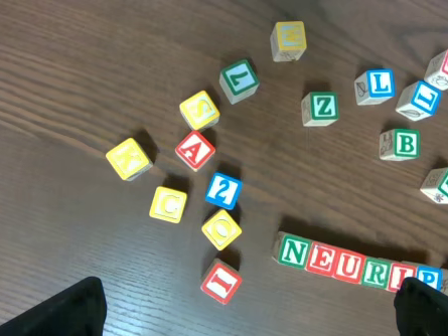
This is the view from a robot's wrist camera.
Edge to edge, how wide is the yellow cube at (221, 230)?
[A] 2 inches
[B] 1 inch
[B]
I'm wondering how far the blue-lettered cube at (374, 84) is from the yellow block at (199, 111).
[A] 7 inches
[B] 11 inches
[A]
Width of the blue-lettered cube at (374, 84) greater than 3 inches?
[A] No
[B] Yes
[A]
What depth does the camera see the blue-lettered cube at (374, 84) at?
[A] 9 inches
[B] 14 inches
[B]
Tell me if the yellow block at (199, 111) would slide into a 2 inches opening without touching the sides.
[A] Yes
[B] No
[A]
